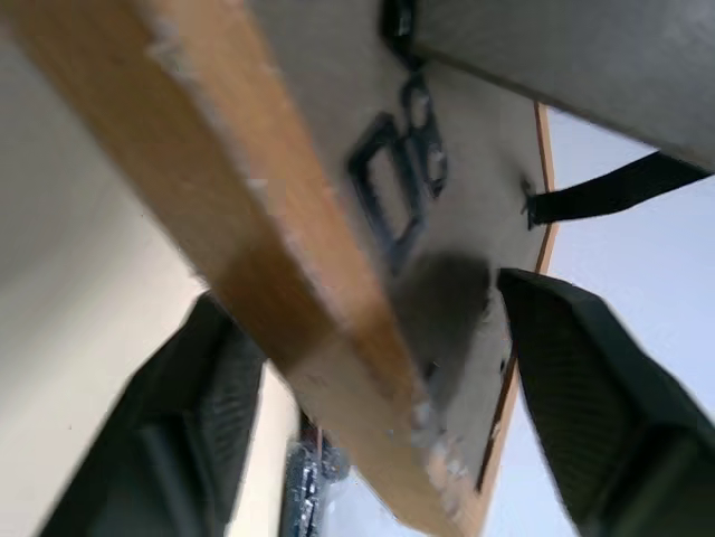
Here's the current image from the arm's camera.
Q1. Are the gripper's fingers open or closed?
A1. Open, with a wide gap

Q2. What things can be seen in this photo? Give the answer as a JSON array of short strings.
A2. ["black gripper fingers", "wooden edge or board", "grey surface", "dark scissor-like handles", "black strap-like piece", "shiny clear plastic-looking item"]

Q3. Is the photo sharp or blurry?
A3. The photo is rather blurry, especially on the things closest to the camera.

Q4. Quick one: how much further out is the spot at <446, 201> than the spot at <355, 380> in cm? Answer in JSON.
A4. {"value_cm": 2.6}

